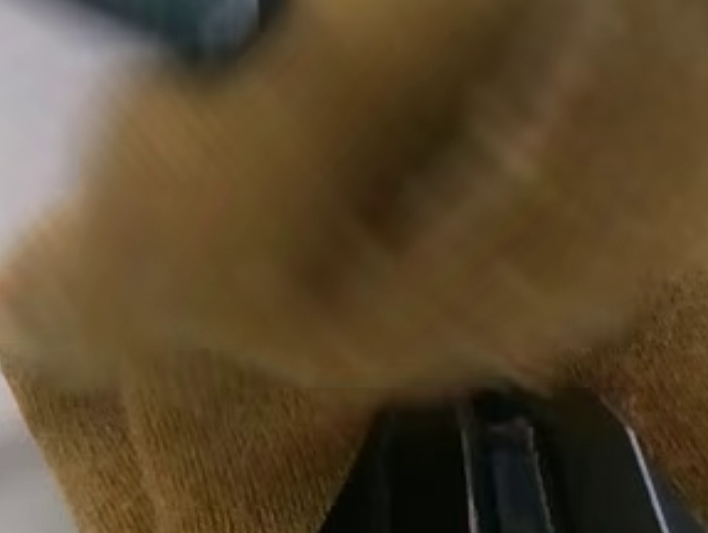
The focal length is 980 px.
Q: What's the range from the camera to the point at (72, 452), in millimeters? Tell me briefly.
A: The point at (72, 452) sits 96 mm from the camera.
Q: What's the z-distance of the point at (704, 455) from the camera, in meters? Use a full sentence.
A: Along the camera's viewing axis, the point at (704, 455) is 0.085 m out.
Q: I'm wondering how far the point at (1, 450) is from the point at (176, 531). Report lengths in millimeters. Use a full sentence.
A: The segment joining the point at (176, 531) and the point at (1, 450) has a length of 23 mm.
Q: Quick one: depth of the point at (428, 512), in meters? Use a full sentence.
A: Looking through the camera, the point at (428, 512) is about 0.069 m away.
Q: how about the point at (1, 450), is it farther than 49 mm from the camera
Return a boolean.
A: true
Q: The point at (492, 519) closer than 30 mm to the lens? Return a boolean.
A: false
